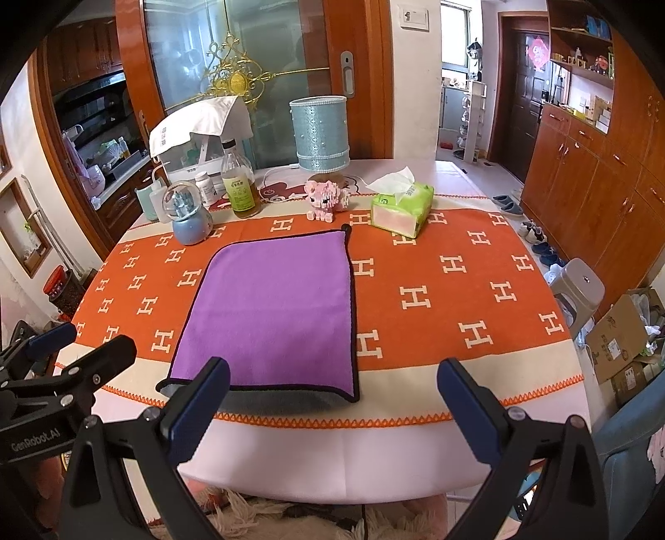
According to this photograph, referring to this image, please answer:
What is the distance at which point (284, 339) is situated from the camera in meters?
0.36

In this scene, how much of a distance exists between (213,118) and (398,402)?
765 millimetres

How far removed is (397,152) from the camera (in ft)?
2.50

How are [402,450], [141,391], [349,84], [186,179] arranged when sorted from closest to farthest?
[402,450], [141,391], [349,84], [186,179]

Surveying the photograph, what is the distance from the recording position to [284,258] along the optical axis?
46.6 centimetres

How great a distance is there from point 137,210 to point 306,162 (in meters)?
1.59

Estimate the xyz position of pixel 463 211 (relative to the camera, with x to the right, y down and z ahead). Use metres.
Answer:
(0.316, -0.181, 0.540)

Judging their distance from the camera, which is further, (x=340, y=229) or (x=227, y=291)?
(x=340, y=229)

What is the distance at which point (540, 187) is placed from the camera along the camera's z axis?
55.91 inches

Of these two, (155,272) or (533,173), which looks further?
(533,173)

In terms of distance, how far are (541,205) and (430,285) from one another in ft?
6.44

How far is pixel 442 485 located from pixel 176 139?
930mm

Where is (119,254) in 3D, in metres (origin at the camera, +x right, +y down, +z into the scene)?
(-0.648, -0.094, 0.565)

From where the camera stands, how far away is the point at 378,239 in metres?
0.49

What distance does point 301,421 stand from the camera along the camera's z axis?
28.2 cm

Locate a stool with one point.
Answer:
(578, 291)

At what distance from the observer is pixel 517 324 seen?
334 mm

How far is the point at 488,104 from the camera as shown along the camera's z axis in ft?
6.51
